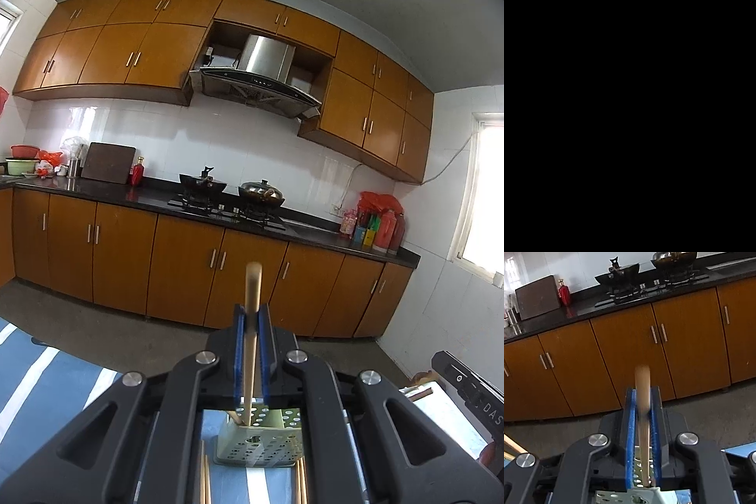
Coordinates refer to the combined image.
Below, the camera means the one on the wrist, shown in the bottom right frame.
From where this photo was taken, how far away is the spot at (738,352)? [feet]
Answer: 4.3ft
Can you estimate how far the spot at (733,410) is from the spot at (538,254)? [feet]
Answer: 6.3ft
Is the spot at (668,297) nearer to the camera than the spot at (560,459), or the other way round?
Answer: the spot at (560,459)
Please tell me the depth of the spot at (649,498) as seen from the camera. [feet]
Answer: 0.8ft
